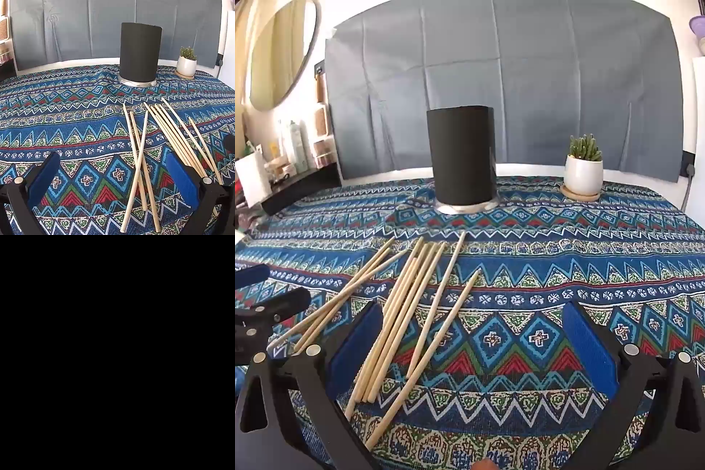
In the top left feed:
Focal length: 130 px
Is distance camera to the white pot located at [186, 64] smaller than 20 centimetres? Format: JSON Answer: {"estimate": false}
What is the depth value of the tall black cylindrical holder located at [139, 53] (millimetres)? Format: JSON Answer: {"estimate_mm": 288}
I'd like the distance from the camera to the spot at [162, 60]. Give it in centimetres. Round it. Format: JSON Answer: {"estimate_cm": 61}
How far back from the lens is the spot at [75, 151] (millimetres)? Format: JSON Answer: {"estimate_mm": 167}
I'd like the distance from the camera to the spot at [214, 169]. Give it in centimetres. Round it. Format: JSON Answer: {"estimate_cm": 14}
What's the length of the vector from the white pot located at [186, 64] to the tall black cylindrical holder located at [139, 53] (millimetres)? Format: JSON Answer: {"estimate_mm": 233}
